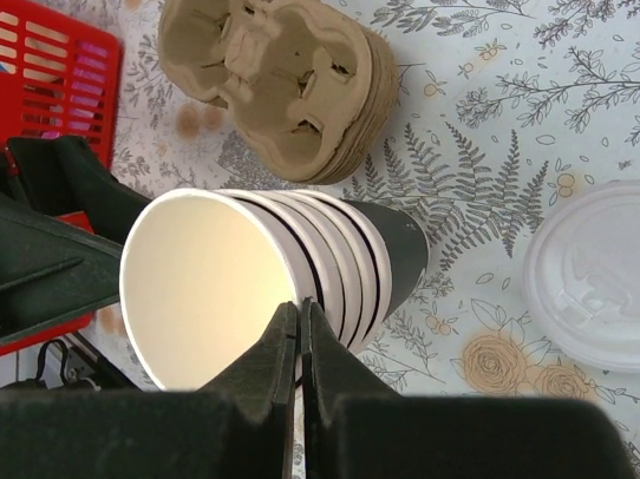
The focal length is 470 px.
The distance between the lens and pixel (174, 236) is 18.9cm.
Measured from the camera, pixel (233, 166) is 44.1cm away.
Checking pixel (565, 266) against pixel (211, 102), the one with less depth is pixel (565, 266).
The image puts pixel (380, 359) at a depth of 35.5cm.
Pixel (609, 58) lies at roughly 25.7cm from the camera.
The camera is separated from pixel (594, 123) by 26.2cm.
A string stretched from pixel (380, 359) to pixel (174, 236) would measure 21.8cm.
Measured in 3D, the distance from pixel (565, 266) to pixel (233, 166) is 29.8cm.
